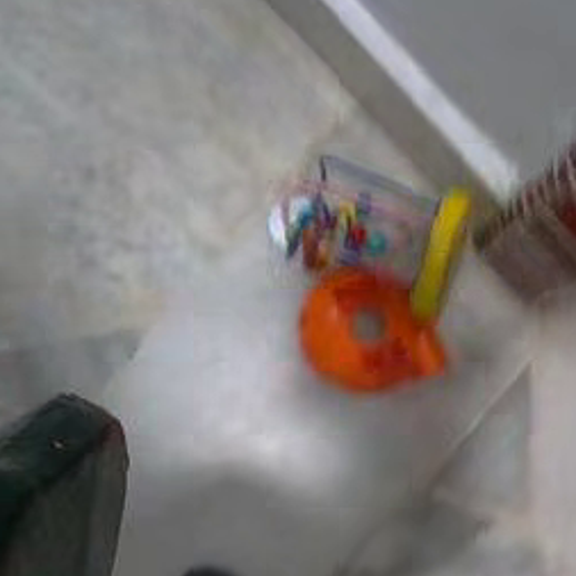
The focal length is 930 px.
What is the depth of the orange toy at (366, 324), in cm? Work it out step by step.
True size ≈ 8.2 cm
Opposite edges: (351, 270), (384, 389)
Size in the image = sqrt((384 - 351)^2 + (389 - 270)^2) = 123 px
Depth = focal length * true size / size in the image = 930 * 8.2 / 123 = 62.0 cm
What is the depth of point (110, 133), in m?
0.634
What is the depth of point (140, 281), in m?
0.633
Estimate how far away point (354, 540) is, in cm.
63.9
